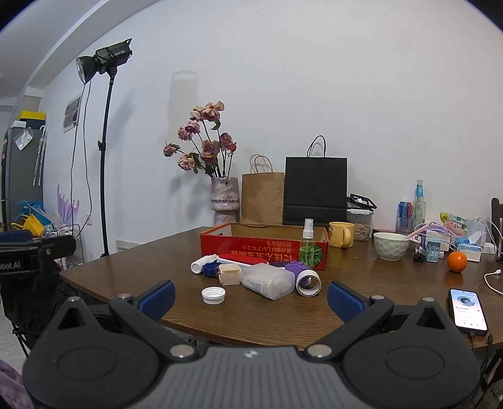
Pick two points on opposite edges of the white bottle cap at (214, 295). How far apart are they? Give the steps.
Actual size ≈ 4.1 cm
Edges: (201, 295), (225, 295)
Apparent size = 225 − 201 = 24 px
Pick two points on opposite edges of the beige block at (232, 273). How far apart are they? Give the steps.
Actual size ≈ 4.7 cm
Edges: (218, 275), (241, 273)
Apparent size = √((241 − 218)² + (275 − 273)²) = 23 px
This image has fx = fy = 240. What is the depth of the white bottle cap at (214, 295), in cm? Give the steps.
Distance from the camera = focal length × actual size ÷ apparent size = 240 × 4.1 ÷ 24 = 41.0 cm
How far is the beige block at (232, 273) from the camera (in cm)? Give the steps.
Distance from the camera = focal length × actual size ÷ apparent size = 240 × 4.7 ÷ 23 = 49.0 cm
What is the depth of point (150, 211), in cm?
133.1
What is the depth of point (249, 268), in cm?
44.9
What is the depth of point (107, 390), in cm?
3.4
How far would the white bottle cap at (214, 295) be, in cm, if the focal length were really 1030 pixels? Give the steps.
Distance from the camera = focal length × actual size ÷ apparent size = 1030 × 4.1 ÷ 24 = 176.0 cm
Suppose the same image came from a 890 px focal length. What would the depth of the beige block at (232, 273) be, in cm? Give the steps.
Distance from the camera = focal length × actual size ÷ apparent size = 890 × 4.7 ÷ 23 = 181.9 cm
